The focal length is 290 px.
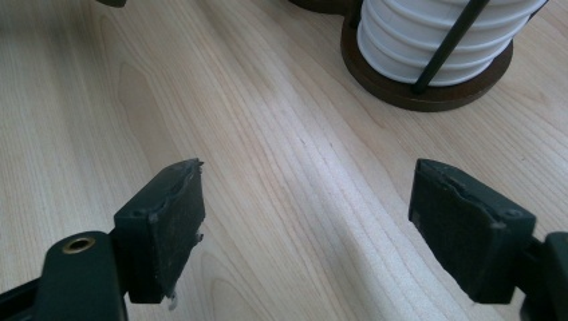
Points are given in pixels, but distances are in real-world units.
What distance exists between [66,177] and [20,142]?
1.93 inches

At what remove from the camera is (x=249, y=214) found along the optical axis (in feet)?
0.545

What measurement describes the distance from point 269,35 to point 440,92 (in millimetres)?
125

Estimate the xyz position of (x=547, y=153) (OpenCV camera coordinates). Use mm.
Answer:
(151, -4, 166)

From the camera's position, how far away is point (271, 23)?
22.2cm

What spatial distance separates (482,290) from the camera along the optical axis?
0.068m

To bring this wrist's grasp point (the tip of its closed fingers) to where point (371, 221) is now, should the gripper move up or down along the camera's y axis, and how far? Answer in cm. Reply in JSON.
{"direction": "down", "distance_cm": 2.7}

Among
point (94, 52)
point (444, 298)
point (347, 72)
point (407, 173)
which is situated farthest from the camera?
point (94, 52)

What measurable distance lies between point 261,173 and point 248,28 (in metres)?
0.119

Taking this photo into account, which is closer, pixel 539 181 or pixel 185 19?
pixel 539 181

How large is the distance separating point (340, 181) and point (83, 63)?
0.212 meters

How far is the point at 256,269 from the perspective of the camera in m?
0.154

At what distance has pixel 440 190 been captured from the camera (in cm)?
8.2

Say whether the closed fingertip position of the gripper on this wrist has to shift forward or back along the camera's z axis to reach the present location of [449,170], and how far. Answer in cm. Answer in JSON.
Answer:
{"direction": "back", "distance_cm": 2.6}

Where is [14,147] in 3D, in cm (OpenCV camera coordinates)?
(-18.4, -0.8, 19.7)

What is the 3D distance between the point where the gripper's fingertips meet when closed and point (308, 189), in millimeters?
58

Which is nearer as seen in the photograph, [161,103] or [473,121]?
[473,121]

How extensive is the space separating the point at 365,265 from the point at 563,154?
13.1 centimetres

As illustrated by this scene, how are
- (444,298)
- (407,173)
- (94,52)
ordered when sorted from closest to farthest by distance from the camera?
(444,298)
(407,173)
(94,52)

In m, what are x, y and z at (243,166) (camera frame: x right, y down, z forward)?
(-0.025, 0.004, 0.178)

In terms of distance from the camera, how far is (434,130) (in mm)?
177

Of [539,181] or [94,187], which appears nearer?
[539,181]

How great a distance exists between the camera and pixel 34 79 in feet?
0.720

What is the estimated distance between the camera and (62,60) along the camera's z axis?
0.225 meters

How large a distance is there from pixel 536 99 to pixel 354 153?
0.119 m

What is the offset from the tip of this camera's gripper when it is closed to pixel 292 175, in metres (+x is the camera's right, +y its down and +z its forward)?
(-0.003, 0.003, 0.061)

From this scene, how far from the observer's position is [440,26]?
0.134 m
